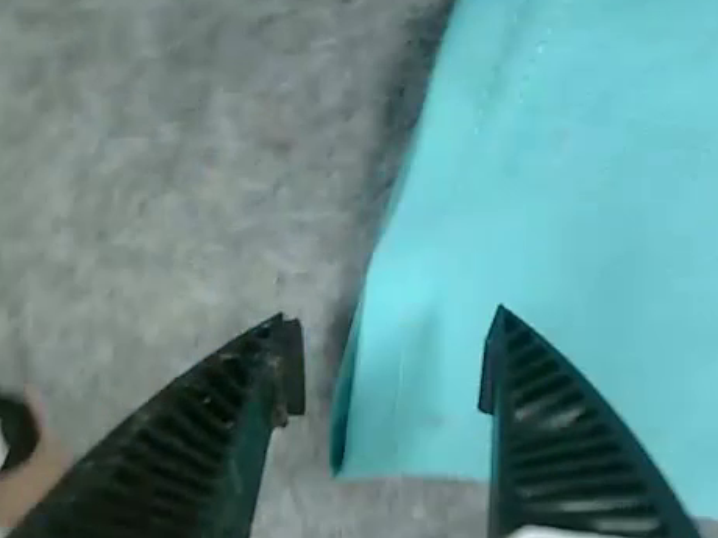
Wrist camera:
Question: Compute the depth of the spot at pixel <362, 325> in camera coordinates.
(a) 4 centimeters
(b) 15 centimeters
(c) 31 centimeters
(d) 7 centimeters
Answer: b

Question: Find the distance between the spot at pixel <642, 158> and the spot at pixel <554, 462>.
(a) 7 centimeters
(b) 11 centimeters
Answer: a

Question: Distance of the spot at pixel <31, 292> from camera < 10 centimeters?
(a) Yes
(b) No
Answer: b

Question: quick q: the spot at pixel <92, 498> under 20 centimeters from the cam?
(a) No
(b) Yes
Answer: b

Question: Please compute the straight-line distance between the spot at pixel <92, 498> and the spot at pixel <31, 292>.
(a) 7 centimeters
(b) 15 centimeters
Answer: a

